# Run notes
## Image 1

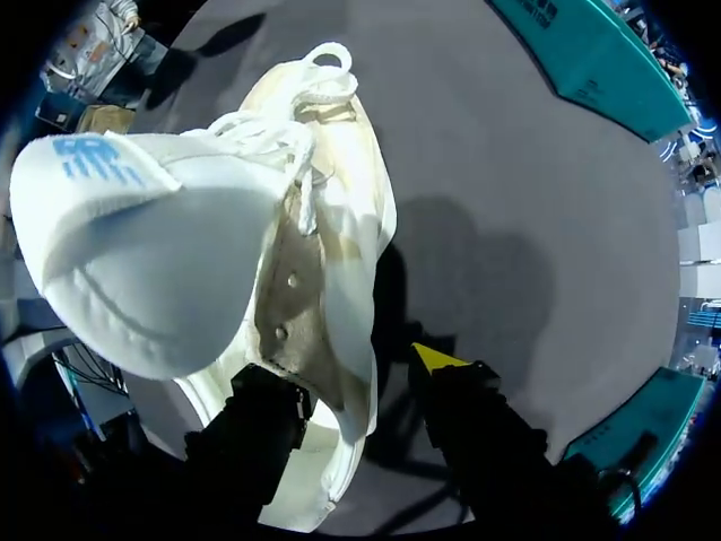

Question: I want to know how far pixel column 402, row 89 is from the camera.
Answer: About 6.4 in from the camera.

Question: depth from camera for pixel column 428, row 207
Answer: About 6.3 in from the camera.

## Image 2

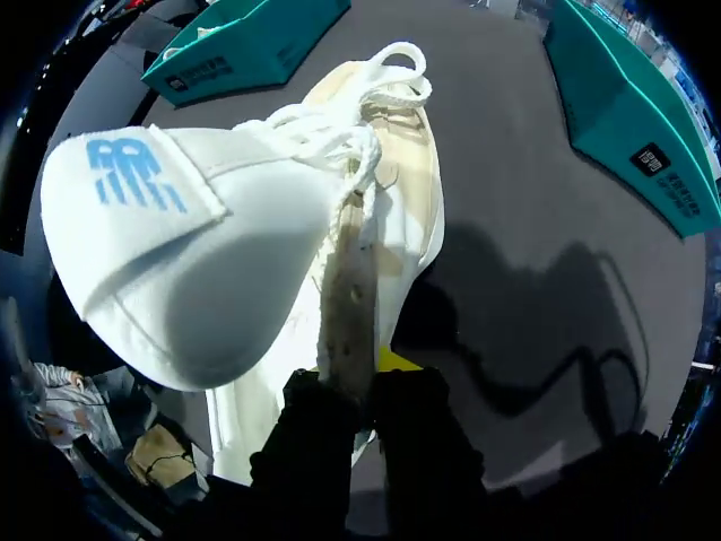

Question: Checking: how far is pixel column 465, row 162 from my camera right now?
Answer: 8.3 in from the camera.

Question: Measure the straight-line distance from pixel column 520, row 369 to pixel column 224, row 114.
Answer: Looks like 21.3 in.

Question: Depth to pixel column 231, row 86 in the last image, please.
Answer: Around 10.8 in.

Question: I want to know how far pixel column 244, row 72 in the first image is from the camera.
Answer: Depth: 7.0 in.

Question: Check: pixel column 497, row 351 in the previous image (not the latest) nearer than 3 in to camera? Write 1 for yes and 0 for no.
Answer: 0

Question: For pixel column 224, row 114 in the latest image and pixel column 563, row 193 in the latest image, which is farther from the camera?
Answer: The farther one is pixel column 224, row 114 in the latest image.

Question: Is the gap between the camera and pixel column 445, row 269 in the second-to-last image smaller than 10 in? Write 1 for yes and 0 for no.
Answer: 1

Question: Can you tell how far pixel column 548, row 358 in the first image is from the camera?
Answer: It's roughly 5.9 in from the lens.

